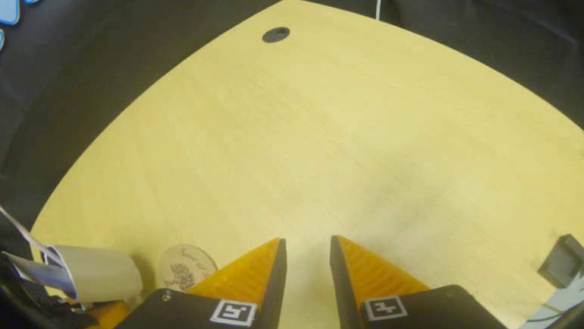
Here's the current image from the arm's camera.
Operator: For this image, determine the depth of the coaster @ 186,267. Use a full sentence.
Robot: From the viewpoint of this photo, the coaster @ 186,267 is 10.0 inches away.
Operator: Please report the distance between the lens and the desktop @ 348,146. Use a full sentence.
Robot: From where the picture was taken, the desktop @ 348,146 is about 10.8 inches away.
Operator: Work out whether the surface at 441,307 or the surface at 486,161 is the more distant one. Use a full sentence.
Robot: Between the surface at 441,307 and the surface at 486,161, the greater distance from the camera belongs to the surface at 486,161.
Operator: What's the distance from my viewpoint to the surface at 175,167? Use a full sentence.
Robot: The surface at 175,167 appears at a camera distance of 13.3 inches.
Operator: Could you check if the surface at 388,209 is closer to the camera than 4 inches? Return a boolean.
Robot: false
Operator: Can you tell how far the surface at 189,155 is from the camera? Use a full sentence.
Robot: The camera sees the surface at 189,155 at a depth of 13.5 inches.
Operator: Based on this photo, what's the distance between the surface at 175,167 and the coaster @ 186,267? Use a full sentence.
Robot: Going straight from the surface at 175,167 to the coaster @ 186,267 covers 6.5 inches.
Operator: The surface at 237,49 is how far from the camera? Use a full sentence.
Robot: The range from the camera to the surface at 237,49 is 17.7 inches.
